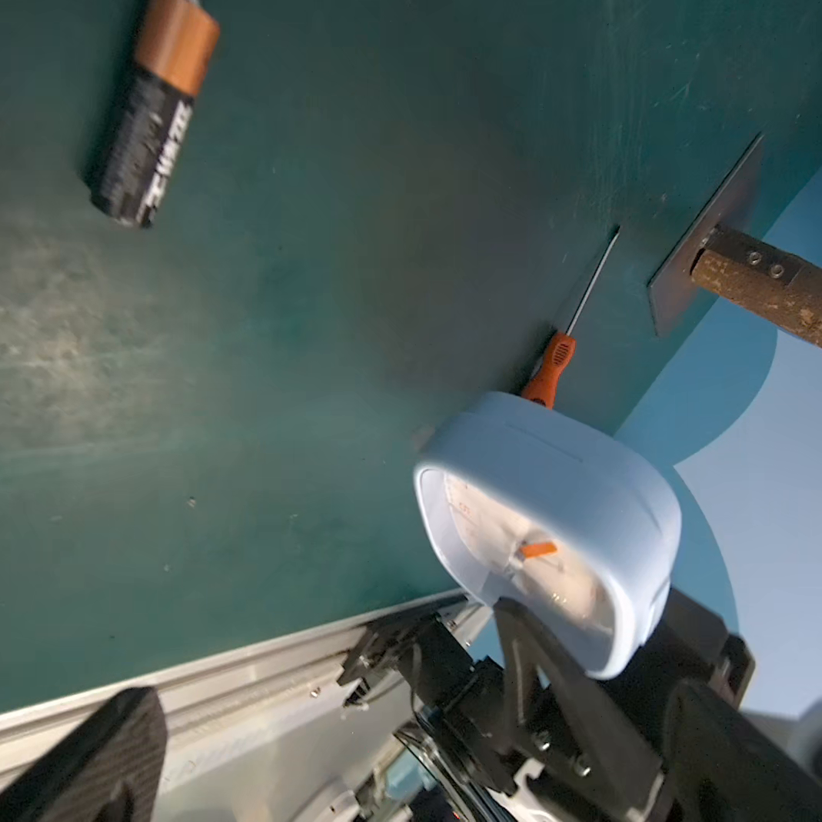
Operator: How far must I push the gripper forward so the fingertips line up with the orange-handled screwdriver, in metres?
Robot: 0.273
Operator: Gripper needs to go left or right to reach the battery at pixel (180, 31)?
Robot: left
Operator: State whether the orange-handled screwdriver appears left or right of the gripper.
Robot: right
Operator: How far forward of the tool tip is the battery, along the tool axis, in metres?
Robot: 0.073
